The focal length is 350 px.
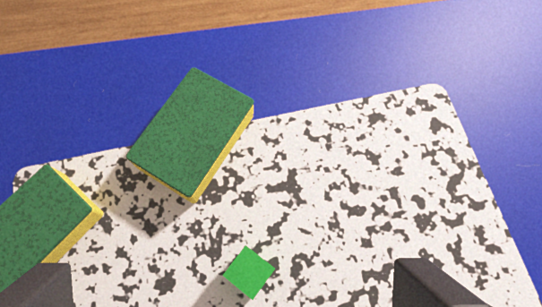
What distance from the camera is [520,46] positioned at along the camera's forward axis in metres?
0.41

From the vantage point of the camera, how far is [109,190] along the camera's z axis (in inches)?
12.89

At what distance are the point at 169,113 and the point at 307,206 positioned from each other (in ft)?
0.51

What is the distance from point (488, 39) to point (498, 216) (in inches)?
7.63

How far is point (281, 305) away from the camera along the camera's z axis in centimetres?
30.6

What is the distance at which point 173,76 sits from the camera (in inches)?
14.65

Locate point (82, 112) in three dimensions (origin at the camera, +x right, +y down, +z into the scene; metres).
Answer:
(-0.197, -0.043, 0.352)

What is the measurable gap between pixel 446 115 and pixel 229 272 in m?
0.27

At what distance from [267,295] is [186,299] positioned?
0.231 feet

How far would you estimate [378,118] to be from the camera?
14.58 inches

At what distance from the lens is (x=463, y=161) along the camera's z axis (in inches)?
14.22

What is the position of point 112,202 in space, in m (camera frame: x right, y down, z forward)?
(-0.152, 0.047, 0.324)

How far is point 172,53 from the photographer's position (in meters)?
0.38

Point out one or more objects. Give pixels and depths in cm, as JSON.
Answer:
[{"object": "sponge", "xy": [192, 134], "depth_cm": 31.4}, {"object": "block", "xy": [249, 272], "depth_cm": 28.4}]

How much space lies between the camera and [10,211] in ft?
0.93
